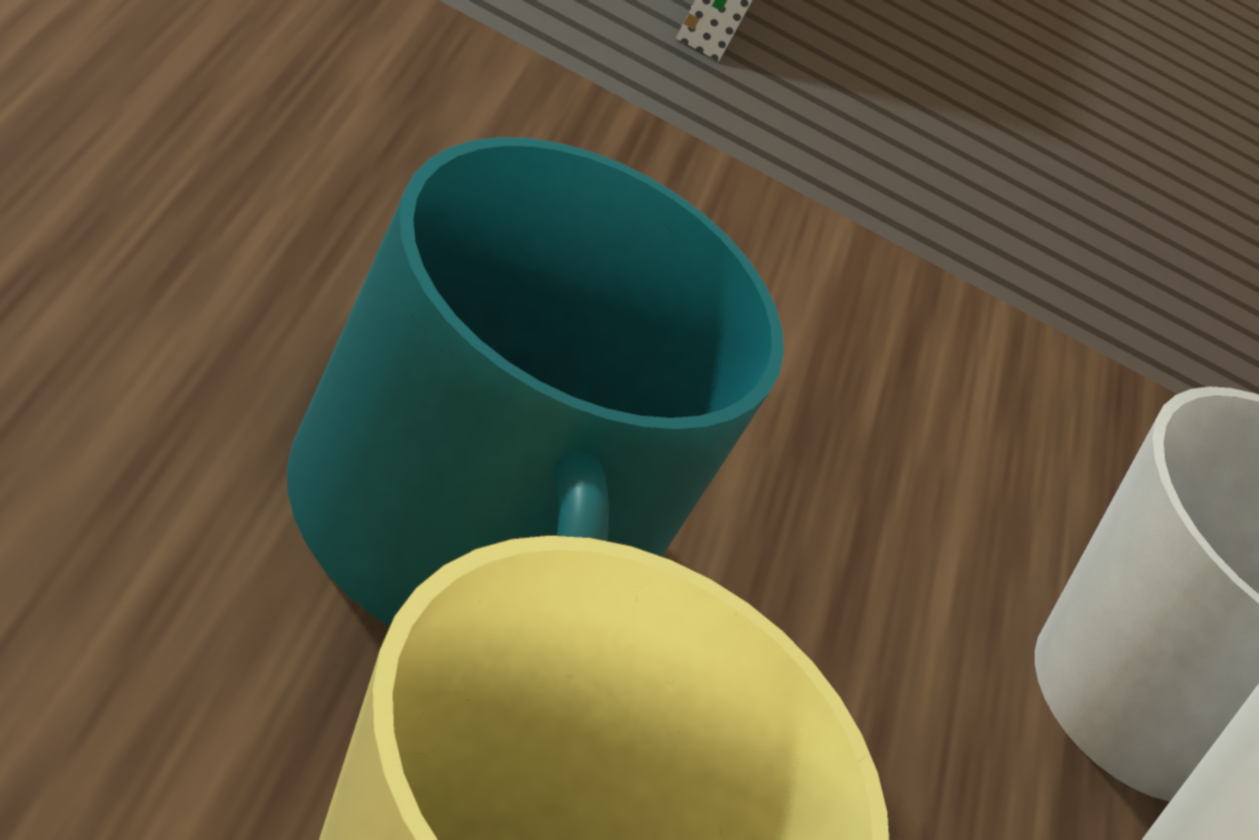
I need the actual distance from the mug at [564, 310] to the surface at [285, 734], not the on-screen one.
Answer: I'd say 132 mm.
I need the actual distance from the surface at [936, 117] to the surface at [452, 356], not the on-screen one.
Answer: I'd say 2180 mm.
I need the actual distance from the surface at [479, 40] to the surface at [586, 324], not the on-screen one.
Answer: I'd say 173 mm.
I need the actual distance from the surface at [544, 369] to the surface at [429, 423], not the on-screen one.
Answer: I'd say 94 mm.
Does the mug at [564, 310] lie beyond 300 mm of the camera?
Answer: yes
